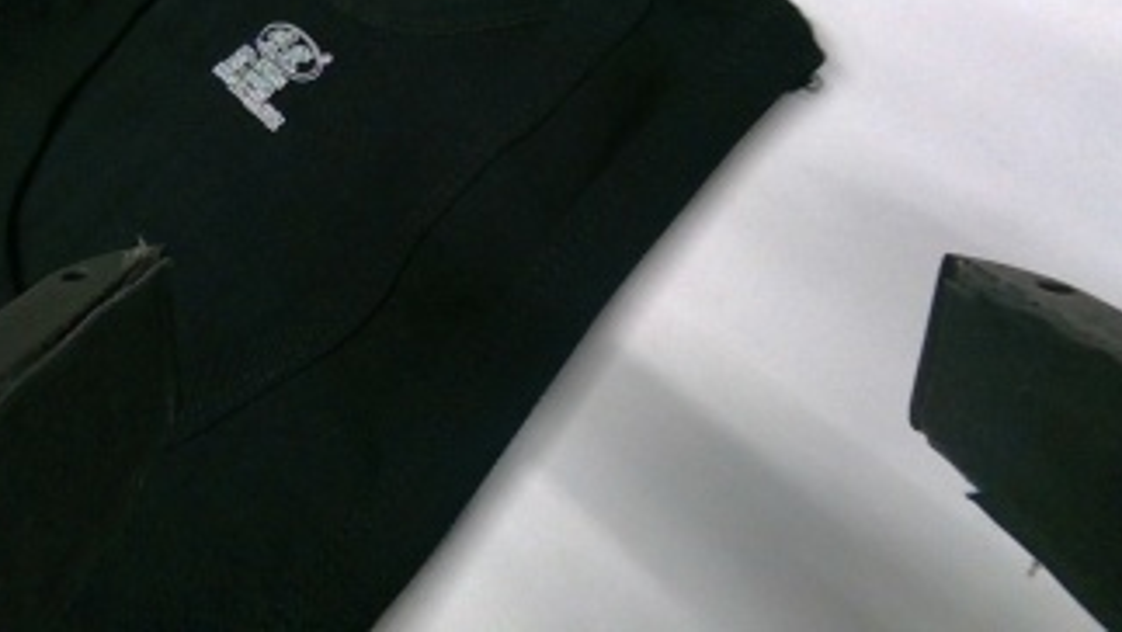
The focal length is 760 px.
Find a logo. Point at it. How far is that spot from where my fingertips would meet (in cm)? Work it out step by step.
Where the fingertips would meet: at (527, 259), depth ≈ 11.2 cm
Logo: at (283, 60), depth ≈ 18.6 cm
Ahead = object depth − fingertip depth = 18.6 − 11.2 = 7.4 cm
Right of the fingertips ≈ -5.4 cm
Down from the fingertips ≈ -4.5 cm
Distance = √(ahead² + right² + down²) = √(7.4² + (-5.4)² + (-4.5)²) = 10.2 cm
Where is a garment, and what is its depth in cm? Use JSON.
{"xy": [404, 154], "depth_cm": 16.6}
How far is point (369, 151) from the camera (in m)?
0.169
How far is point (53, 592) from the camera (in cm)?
6.5
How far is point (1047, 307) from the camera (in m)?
0.074
